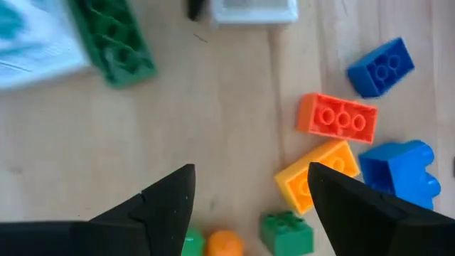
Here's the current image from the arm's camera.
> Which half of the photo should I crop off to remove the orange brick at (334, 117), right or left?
right
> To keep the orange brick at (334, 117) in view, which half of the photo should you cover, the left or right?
left
